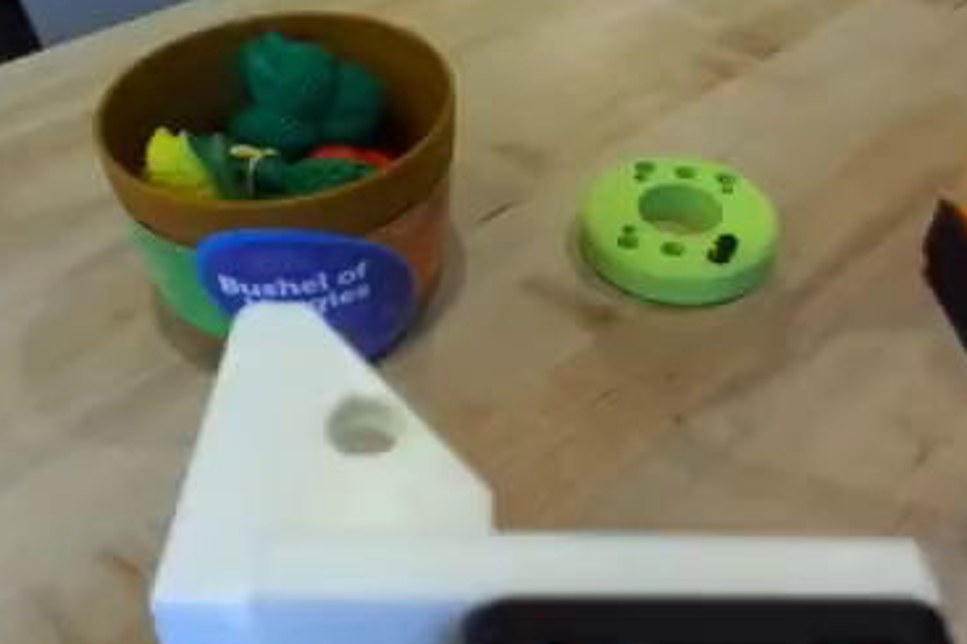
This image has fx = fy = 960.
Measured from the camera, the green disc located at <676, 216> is 452 millimeters away.
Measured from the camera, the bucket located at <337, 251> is 332 millimeters away.
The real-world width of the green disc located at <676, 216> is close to 85 millimeters.
